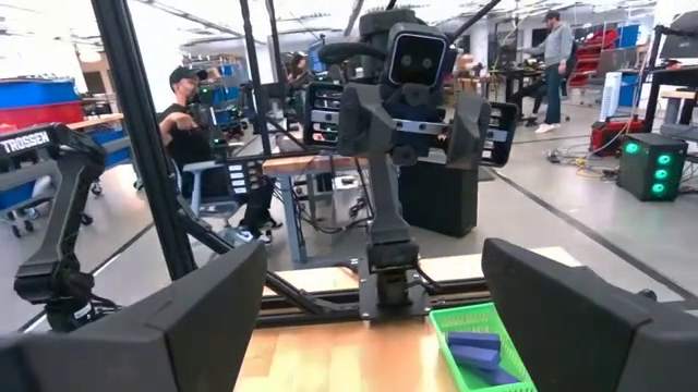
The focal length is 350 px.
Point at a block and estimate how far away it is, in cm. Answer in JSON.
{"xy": [476, 357], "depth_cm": 48.9}
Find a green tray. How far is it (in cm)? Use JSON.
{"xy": [471, 319], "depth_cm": 54.3}
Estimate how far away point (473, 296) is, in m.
0.637
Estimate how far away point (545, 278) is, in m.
0.079
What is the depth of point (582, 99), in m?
5.890
